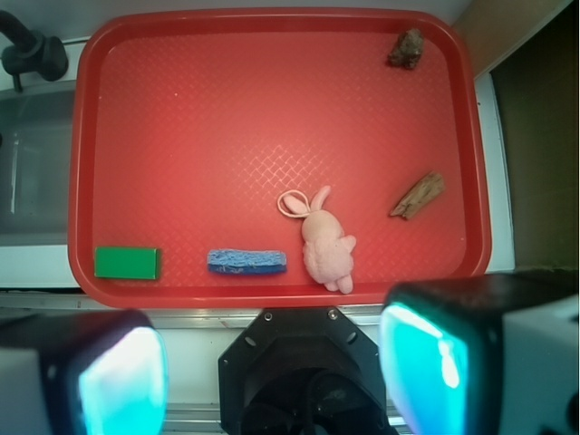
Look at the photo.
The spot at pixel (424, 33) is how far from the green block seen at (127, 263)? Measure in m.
0.403

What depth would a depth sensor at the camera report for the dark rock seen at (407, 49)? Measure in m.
0.306

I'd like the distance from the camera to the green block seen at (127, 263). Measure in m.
0.291

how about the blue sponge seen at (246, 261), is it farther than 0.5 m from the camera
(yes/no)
No

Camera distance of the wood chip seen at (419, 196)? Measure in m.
0.302

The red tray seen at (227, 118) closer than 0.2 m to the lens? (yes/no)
No

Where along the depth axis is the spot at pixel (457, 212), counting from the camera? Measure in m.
0.308

